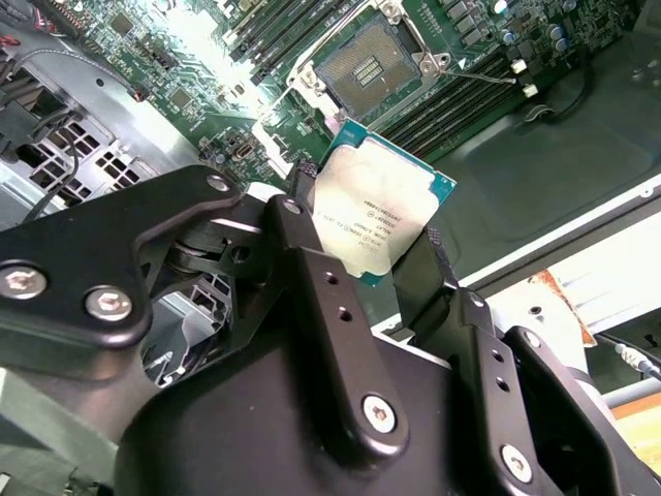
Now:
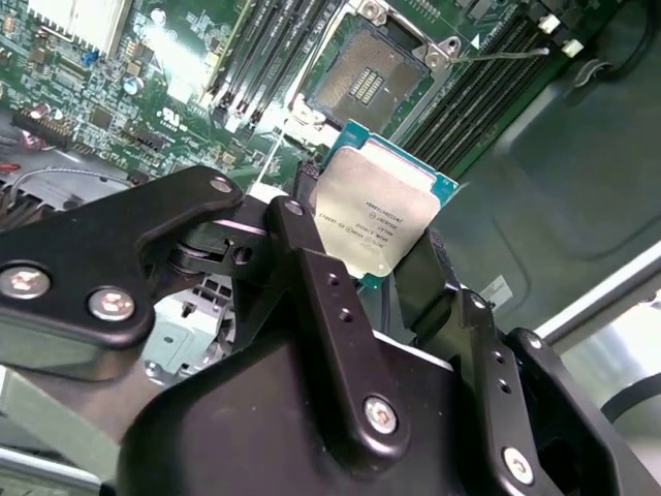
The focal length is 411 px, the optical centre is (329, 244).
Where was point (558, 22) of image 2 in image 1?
[525, 67]
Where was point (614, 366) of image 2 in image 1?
hidden
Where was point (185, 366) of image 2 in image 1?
hidden
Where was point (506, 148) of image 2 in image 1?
[462, 157]
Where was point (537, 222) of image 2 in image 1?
[474, 213]
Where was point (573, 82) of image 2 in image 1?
[524, 117]
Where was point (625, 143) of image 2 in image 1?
[549, 167]
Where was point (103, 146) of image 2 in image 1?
[114, 50]
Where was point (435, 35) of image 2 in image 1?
[433, 47]
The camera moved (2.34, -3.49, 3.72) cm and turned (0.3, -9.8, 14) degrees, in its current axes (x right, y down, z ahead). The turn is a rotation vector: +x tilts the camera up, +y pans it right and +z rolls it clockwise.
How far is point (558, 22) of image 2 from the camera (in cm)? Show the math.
Same point in image 1: (525, 67)
Lens distortion: small
Without the rotation = (525, 67) rotated by (-0.3, 9.8, -14) degrees = (563, -2)
Shift in y = -2 - 22 = -24 px
Pixels from centre = -2 - 244 = -246 px
Depth = (focal length · move down - pixels from centre · move ahead) / shift = (411 · (-3.49) - (-246) · 3.72) / (-24) = (-1434.39 - (-915.12)) / (-24) = -519.27 / (-24) = 21.6 cm
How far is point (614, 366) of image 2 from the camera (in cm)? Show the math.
Same point in image 1: hidden, so can't triangulate
Depth ≈ 30.2 cm
